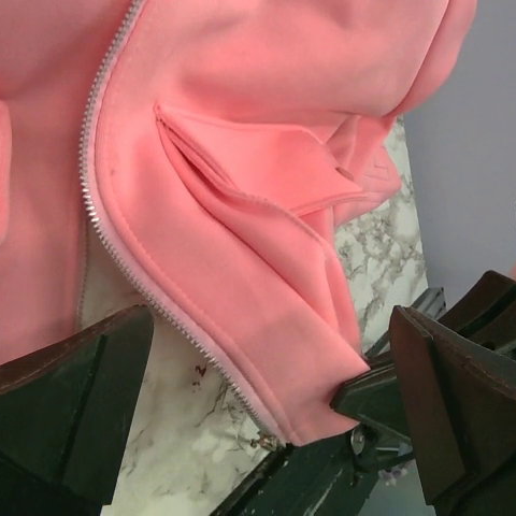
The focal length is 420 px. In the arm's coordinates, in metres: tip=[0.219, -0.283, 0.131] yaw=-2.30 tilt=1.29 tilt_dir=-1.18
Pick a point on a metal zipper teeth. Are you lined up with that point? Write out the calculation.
Metal zipper teeth: pixel (109, 59)
Going straight down, the gripper lands at: (176, 319)
Error right in the image ≈ -0.035 m
Error up in the image ≈ 0.103 m
Image right, in the arm's axes = (cos(yaw), sin(yaw)) = (cos(-2.30), sin(-2.30)) = (-0.666, -0.746)
Image up, in the arm's axes = (-sin(yaw), cos(yaw)) = (0.746, -0.666)
Move = error right * image right + error up * image up = -0.035 * (-0.666, -0.746) + 0.103 * (0.746, -0.666) = (0.100, -0.042) m
Goal = tip + move = (0.219, -0.283) + (0.100, -0.042) = (0.319, -0.325) m
Length of the move = sqrt(0.100^2 + (-0.042)^2) = 0.108 m
Lined up (within 0.02 m)? 0.108 >= 0.02, so no
